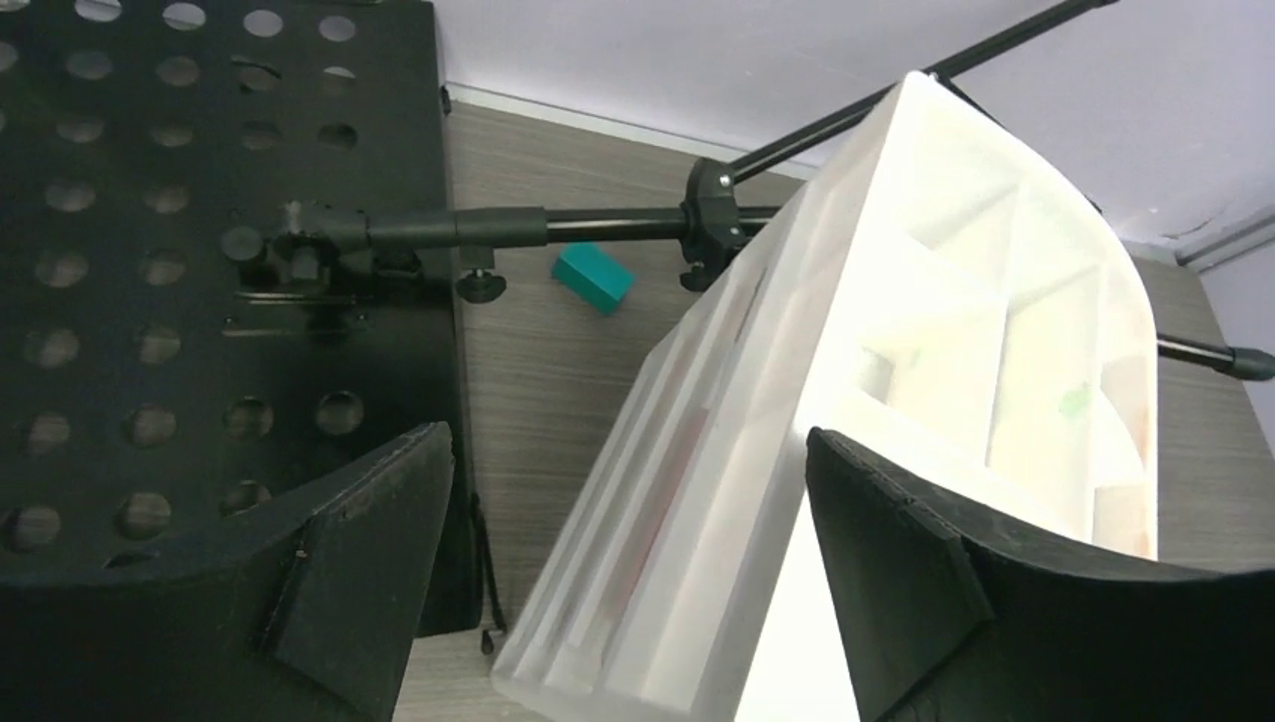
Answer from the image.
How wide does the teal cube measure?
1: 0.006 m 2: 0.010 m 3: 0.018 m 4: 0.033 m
4
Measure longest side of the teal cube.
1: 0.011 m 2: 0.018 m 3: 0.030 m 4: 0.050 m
4
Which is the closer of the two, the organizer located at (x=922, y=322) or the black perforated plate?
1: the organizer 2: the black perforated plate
1
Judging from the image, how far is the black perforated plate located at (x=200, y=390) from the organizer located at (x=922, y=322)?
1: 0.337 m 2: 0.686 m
1
